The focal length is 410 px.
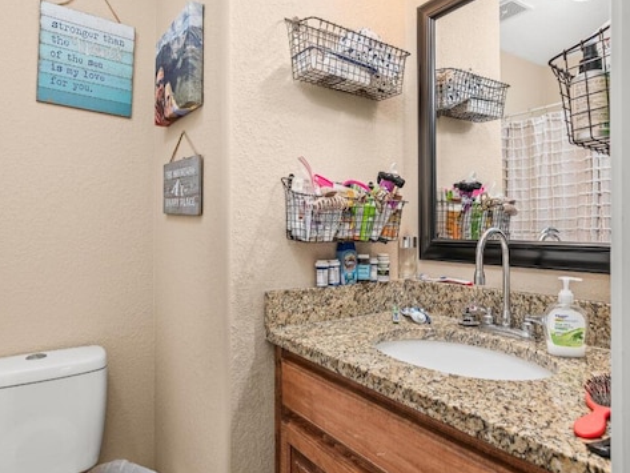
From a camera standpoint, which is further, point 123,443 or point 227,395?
point 123,443

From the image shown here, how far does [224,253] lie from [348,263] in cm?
39

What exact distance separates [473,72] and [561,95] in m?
0.33

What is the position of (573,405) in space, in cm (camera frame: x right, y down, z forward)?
(42, 27, 68)

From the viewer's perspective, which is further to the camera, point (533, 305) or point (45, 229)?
point (45, 229)

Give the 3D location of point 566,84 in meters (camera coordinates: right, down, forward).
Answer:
(0.59, -0.36, 0.96)

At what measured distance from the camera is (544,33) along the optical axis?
3.66 ft

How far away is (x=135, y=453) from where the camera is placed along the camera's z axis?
1.63 meters

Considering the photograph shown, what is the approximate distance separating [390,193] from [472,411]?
0.72m

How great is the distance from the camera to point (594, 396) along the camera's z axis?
0.69m

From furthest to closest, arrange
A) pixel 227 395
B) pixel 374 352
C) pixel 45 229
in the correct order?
pixel 45 229
pixel 227 395
pixel 374 352

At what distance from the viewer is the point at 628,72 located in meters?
0.36

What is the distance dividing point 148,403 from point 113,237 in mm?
676

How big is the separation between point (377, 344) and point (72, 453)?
1.04m

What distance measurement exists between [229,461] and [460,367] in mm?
672

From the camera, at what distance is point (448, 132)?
1365 millimetres

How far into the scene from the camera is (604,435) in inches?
22.1

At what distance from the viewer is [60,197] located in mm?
1454

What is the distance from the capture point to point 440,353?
1126 mm

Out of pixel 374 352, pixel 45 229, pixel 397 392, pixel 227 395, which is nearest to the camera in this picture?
pixel 397 392

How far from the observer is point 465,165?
1.33 m

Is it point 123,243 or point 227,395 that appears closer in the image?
point 227,395

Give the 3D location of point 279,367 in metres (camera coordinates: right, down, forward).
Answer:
(-0.10, 0.37, 1.17)
